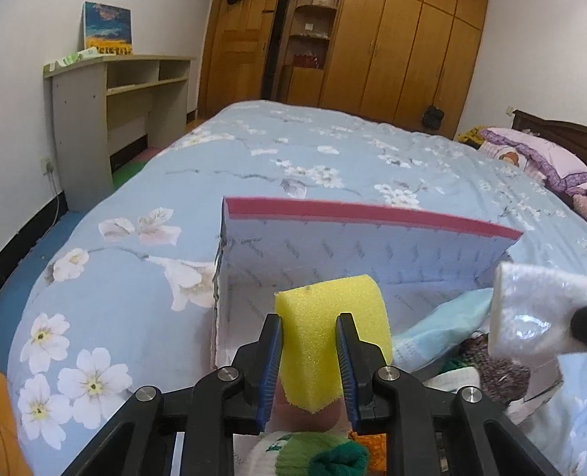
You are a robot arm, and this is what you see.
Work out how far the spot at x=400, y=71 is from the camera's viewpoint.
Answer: Roughly 231.0 cm.
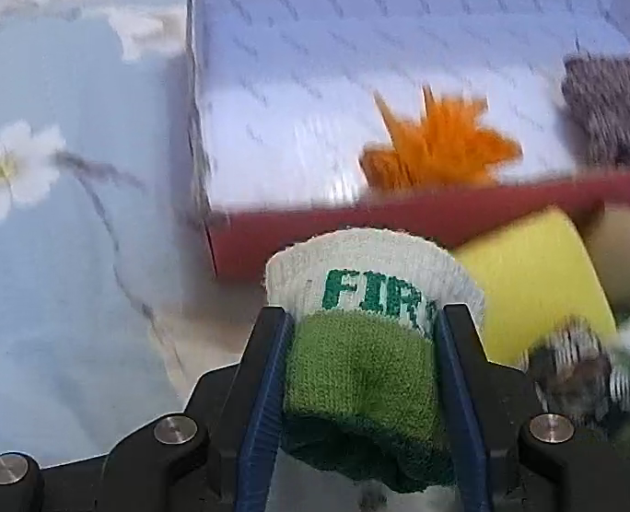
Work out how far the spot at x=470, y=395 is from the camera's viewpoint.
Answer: Roughly 9.1 cm.
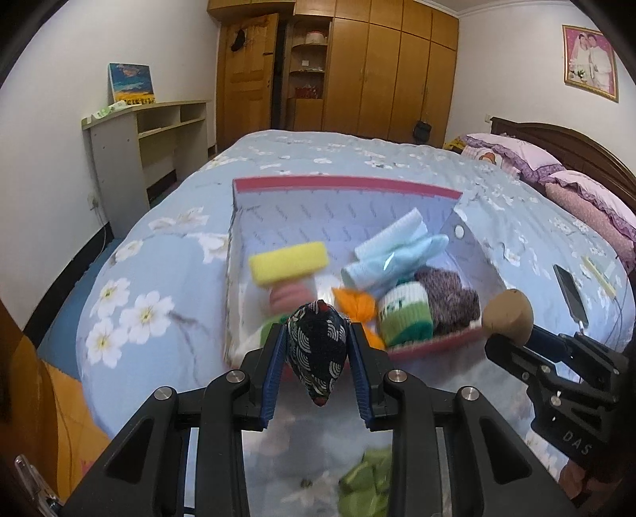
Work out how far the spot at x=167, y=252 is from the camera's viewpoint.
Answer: Roughly 26.2 cm.
